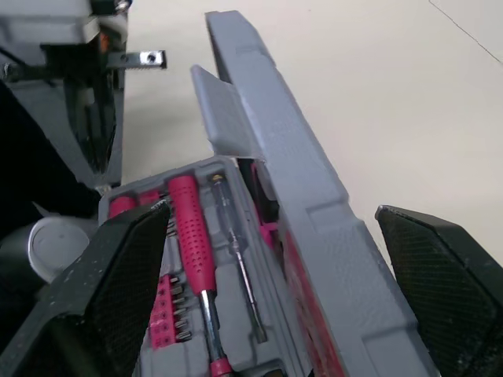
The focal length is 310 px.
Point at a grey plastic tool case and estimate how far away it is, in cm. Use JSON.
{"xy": [357, 323], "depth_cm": 7.7}
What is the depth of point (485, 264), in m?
0.062
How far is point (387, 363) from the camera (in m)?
0.072
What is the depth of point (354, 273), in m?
0.085
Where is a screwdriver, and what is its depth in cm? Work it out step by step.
Location: (196, 253)
Opposite edges: (187, 279), (214, 274)
Apparent span = √((214 − 187)² + (279 − 274)²) = 27 px
Real span ≈ 1.9 cm
Depth = focal length × real span ÷ apparent span = 310 × 1.9 ÷ 27 = 21.8 cm
